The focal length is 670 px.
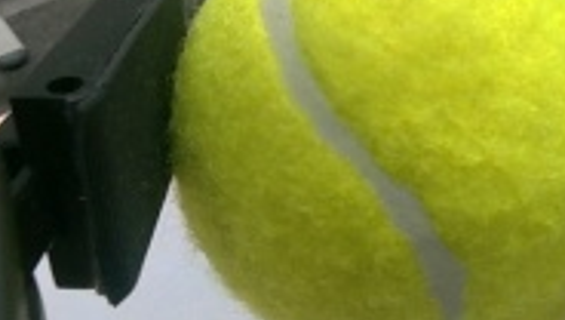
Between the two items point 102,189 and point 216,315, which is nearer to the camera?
point 102,189

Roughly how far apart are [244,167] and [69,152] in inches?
0.76

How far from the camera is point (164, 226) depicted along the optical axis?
0.395 m

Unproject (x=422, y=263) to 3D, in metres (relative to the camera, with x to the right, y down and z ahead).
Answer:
(0.016, 0.011, 0.076)

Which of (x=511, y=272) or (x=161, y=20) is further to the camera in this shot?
(x=161, y=20)

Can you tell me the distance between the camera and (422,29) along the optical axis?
0.071 meters

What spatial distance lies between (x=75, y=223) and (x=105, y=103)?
1.5 centimetres

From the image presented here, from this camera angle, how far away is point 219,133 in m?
0.084

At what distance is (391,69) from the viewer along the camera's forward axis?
0.071 m

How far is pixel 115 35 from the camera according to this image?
0.286 feet

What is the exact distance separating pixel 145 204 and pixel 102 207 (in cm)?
1.2

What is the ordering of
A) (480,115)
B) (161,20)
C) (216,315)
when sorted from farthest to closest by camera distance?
(216,315) → (161,20) → (480,115)

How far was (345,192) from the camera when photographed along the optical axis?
7.5 centimetres

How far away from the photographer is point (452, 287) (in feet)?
0.252

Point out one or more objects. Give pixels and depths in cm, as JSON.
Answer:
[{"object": "tennis ball", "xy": [416, 127], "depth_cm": 7.1}]

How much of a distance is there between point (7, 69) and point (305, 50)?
159.6 cm

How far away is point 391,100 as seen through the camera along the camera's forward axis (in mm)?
71

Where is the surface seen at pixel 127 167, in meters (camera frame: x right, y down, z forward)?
(-0.019, 0.001, 0.085)
